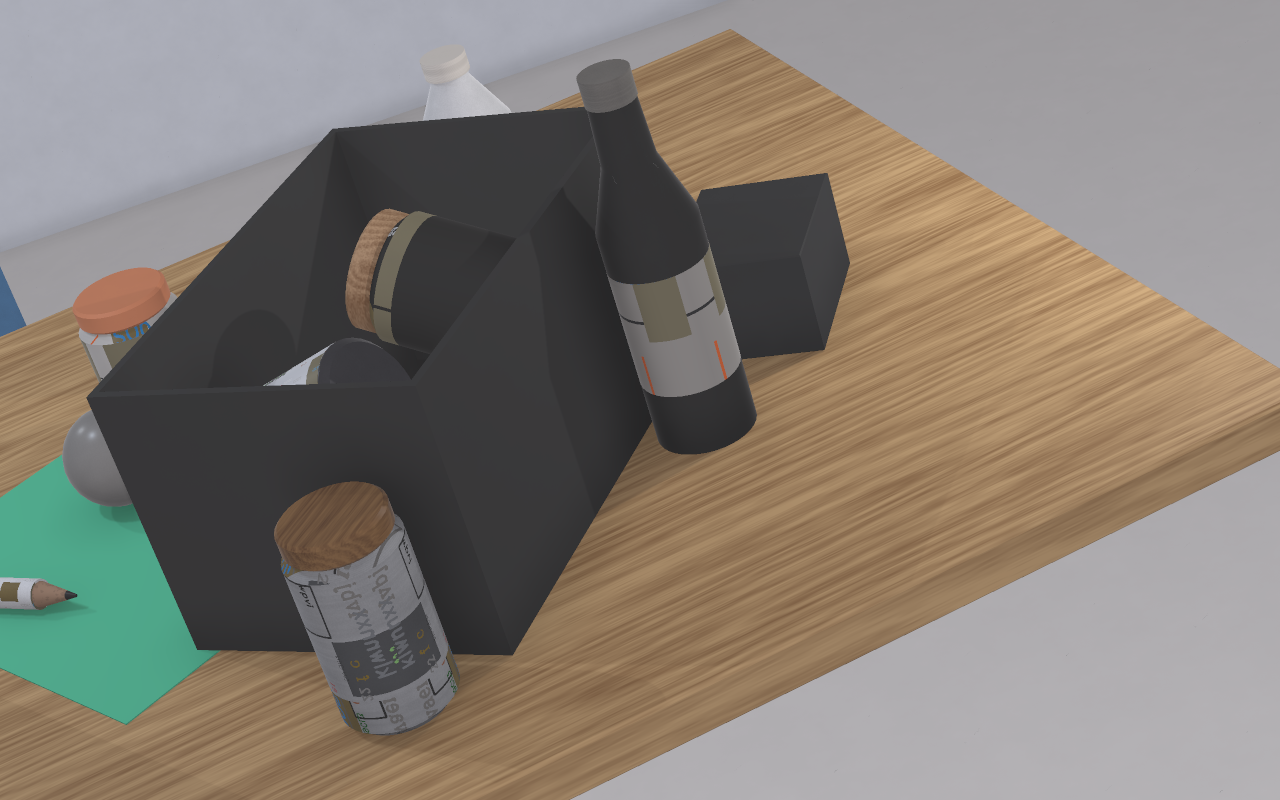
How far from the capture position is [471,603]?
1.299 m

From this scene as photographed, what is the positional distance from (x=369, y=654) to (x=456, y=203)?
38.0 centimetres

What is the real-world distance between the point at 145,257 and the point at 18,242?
1.001 ft

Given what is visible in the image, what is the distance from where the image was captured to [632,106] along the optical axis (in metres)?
1.345

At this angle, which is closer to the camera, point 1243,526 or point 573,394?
point 573,394

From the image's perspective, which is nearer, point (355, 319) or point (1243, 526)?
point (355, 319)

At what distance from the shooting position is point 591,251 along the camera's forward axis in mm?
1409

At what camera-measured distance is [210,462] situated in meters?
1.307

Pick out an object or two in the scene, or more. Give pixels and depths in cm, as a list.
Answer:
- bottle (663, 276): 137.4 cm

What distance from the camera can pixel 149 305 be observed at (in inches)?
62.16

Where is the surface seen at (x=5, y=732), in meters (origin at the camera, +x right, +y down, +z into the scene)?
(-0.351, 0.184, 1.376)

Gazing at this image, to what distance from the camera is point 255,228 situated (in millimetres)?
1451

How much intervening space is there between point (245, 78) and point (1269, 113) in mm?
1685

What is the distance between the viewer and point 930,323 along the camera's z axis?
1.491 metres

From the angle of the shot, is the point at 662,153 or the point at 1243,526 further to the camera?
the point at 1243,526

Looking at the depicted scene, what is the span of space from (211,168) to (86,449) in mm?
2724

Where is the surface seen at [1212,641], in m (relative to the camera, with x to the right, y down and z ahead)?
(0.571, 0.241, 2.484)

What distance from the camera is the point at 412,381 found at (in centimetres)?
123.1
